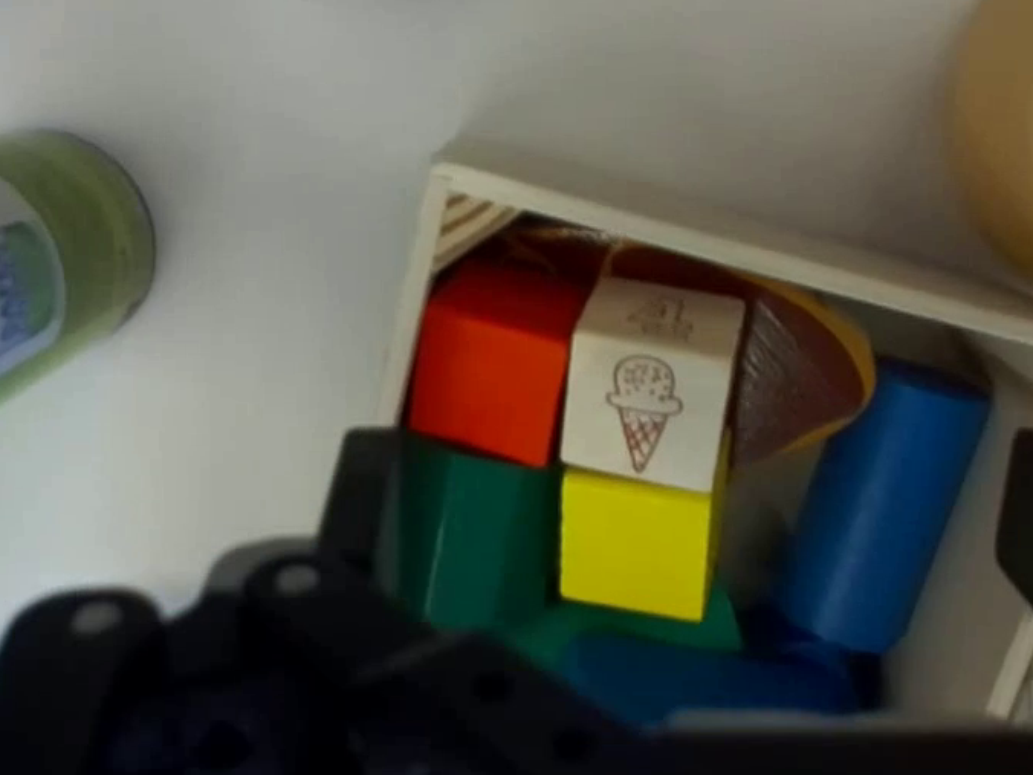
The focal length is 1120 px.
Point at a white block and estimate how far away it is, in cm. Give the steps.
Position in the image: (653, 358)
Edge pixels: (631, 477), (666, 288)
Size in pixels = sqrt((666 - 631)^2 + (477 - 288)^2) = 192 px
Physical size: about 3.9 cm
Depth = focal length * physical size / size in pixels = 1120 * 3.9 / 192 = 22.8 cm
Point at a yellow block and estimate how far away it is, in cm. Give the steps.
Position in the image: (639, 529)
Edge pixels: (562, 524), (719, 534)
Size in pixels = sqrt((719 - 562)^2 + (534 - 524)^2) = 157 px
Physical size: about 3.1 cm
Depth = focal length * physical size / size in pixels = 1120 * 3.1 / 157 = 22.1 cm
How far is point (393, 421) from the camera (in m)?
0.20
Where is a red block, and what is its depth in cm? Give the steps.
Position in the image: (489, 369)
Edge pixels: (474, 450), (513, 269)
Size in pixels = sqrt((513 - 474)^2 + (450 - 269)^2) = 185 px
Physical size: about 3.8 cm
Depth = focal length * physical size / size in pixels = 1120 * 3.8 / 185 = 23.0 cm
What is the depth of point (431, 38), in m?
0.24
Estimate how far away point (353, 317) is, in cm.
25.8
